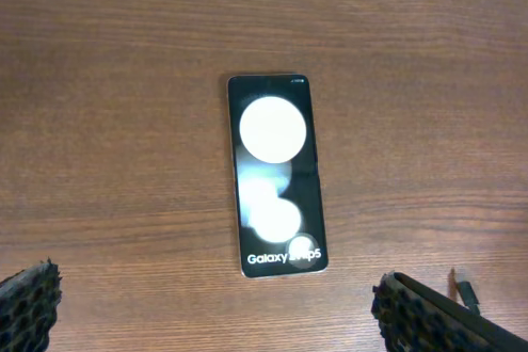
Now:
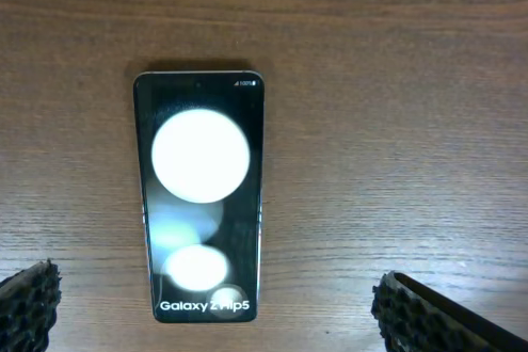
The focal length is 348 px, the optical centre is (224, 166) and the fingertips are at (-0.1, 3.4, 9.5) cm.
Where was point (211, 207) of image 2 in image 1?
[282, 166]
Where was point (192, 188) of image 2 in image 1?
[268, 151]
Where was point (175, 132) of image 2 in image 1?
[255, 113]
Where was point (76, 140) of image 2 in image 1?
[183, 124]
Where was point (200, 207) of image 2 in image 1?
[274, 166]
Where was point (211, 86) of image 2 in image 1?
[277, 83]
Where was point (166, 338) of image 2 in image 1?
[251, 302]
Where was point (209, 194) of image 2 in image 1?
[280, 155]
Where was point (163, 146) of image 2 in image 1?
[247, 122]
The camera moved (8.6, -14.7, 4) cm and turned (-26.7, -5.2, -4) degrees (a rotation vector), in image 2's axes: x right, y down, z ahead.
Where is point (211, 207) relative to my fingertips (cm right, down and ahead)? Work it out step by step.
In image 1: (282, 166)
Lens distortion: small
Corrected for the turn = (282, 166) rotated by (26.7, 5.2, 4) degrees = (331, -5)
Shift in y = -5 − 207 = -212 px
Pixels from centre = -5 − 166 = -171 px
Depth = (focal length × move down − pixels from centre × move ahead) ÷ shift = (348 × (-14.7) − (-171) × 4) ÷ (-212) = (-5115.6 − (-684)) ÷ (-212) = -4431.6 ÷ (-212) = 20.9 cm
Right of the camera = (x − centre x) × depth ÷ focal length = (211 − 224) × 20.9 ÷ 348 = -0.8 cm
Down from the camera = (y − centre y) × depth ÷ focal length = (207 − 166) × 20.9 ÷ 348 = 2.5 cm
From the fingertips = (right, down, depth) − fingertips = (-0.8, 2.5, 20.9) − (-0.1, 3.4, 9.5) = (-0.7, -0.9, 11.4) cm
Is that point where the fingertips would close? no
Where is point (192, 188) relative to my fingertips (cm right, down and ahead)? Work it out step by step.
In image 1: (268, 151)
Lens distortion: small
Corrected for the turn = (268, 151) rotated by (26.7, 5.2, 4) degrees = (317, -25)
Shift in y = -25 − 188 = -213 px
Pixels from centre = -25 − 166 = -191 px
Depth = (focal length × move down − pixels from centre × move ahead) ÷ shift = (348 × (-14.7) − (-191) × 4) ÷ (-213) = (-5115.6 − (-764)) ÷ (-213) = -4351.6 ÷ (-213) = 20.4 cm
Right of the camera = (x − centre x) × depth ÷ focal length = (192 − 224) × 20.4 ÷ 348 = -1.9 cm
Down from the camera = (y − centre y) × depth ÷ focal length = (188 − 166) × 20.4 ÷ 348 = 1.3 cm
From the fingertips = (right, down, depth) − fingertips = (-1.9, 1.3, 20.4) − (-0.1, 3.4, 9.5) = (-1.8, -2.1, 10.9) cm
Is that point where the fingertips would close? no
